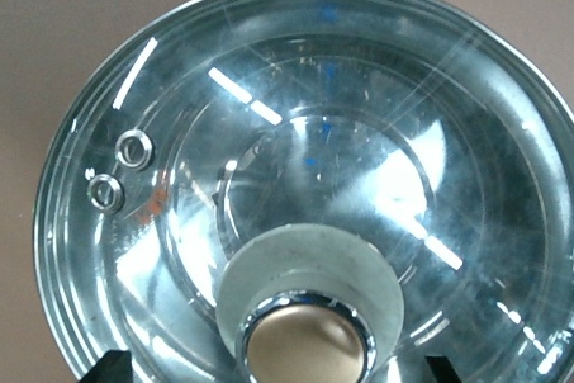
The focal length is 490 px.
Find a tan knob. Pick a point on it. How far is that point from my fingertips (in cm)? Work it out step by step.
Where the fingertips would meet: at (278, 381), depth ≈ 16.4 cm
Tan knob: at (307, 346), depth ≈ 15.1 cm
Forward = object depth − fingertip depth = 15.1 − 16.4 = -1.3 cm
Right of the fingertips ≈ 1.0 cm
Down from the fingertips ≈ -1.6 cm
Straight-line distance = √(forward² + right² + down²) = √((-1.3)² + 1.0² + (-1.6)²) = 2.3 cm
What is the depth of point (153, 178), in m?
0.21
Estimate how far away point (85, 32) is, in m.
0.32
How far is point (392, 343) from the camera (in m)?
0.17
